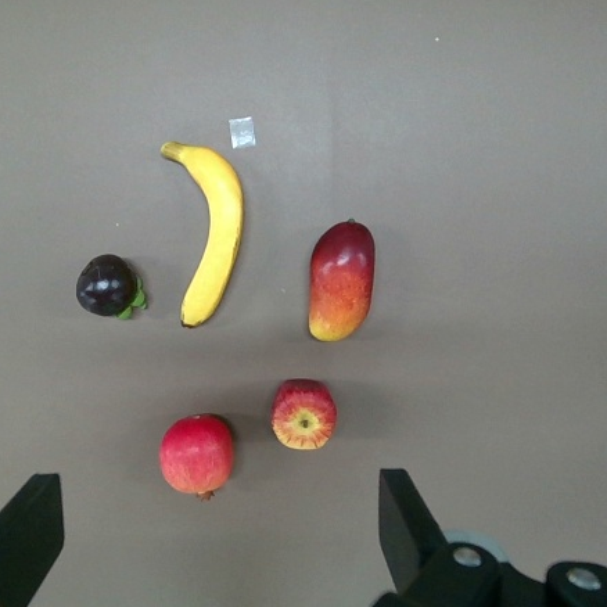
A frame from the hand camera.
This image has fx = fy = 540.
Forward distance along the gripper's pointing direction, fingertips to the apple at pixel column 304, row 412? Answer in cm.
35.1
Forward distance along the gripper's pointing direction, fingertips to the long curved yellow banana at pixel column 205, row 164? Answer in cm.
38.3
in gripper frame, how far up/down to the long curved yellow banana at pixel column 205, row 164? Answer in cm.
up: 14.4
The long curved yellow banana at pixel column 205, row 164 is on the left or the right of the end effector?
left
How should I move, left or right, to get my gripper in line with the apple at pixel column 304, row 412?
right
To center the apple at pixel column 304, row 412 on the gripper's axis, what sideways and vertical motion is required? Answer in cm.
right: 5.5, then down: 9.7
